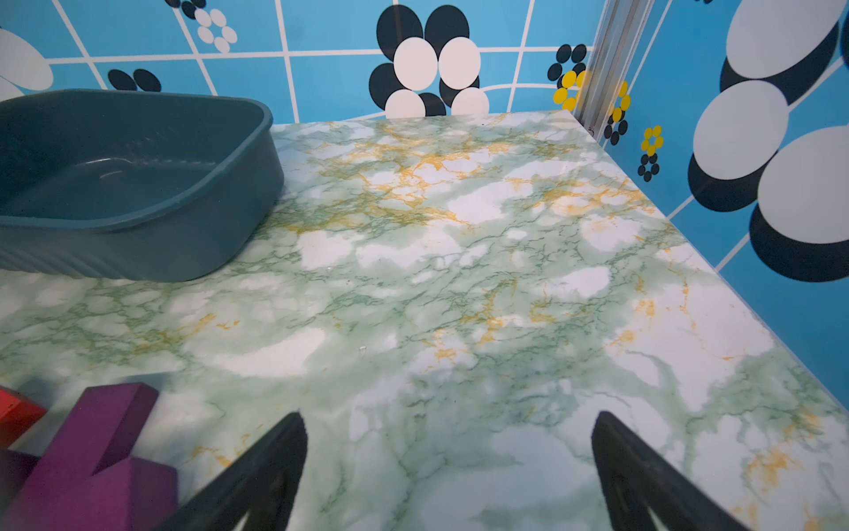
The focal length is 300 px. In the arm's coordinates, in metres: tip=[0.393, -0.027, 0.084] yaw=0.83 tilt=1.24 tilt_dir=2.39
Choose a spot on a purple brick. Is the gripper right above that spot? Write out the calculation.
Purple brick: pixel (105, 426)
Where the gripper would land: (437, 479)
Error right in the picture ≈ -0.162 m
Error up in the picture ≈ 0.016 m
Picture right, in the arm's axes = (cos(yaw), sin(yaw)) = (cos(0.83), sin(0.83)) = (0.675, 0.738)
Picture up, in the arm's axes = (-sin(yaw), cos(yaw)) = (-0.738, 0.675)
Move = error right * picture right + error up * picture up = -0.162 * (0.675, 0.738) + 0.016 * (-0.738, 0.675) = (-0.121, -0.109) m
New position = tip + move = (0.393, -0.027) + (-0.121, -0.109) = (0.272, -0.136) m
Length of the move = sqrt((-0.121)^2 + (-0.109)^2) = 0.163 m
Lined up (within 0.02 m)? 0.163 >= 0.02, so no
